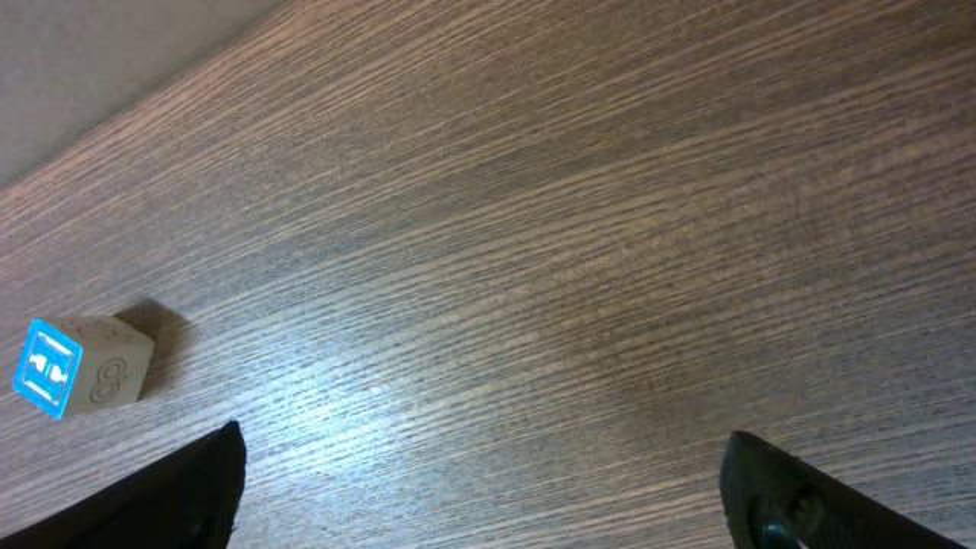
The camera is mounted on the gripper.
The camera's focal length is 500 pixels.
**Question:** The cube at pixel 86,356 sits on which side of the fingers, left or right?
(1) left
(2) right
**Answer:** 1

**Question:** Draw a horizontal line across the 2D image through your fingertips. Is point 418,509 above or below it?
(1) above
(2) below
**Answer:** 2

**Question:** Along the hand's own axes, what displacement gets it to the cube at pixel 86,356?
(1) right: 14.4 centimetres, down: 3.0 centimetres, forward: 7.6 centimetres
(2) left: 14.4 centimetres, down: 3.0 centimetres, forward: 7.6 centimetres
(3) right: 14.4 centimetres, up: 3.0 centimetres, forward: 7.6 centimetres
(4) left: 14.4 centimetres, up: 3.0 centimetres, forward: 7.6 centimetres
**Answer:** 2

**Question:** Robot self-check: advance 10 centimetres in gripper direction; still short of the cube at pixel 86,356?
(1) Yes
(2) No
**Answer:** 2

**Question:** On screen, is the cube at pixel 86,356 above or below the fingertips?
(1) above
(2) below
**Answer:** 1

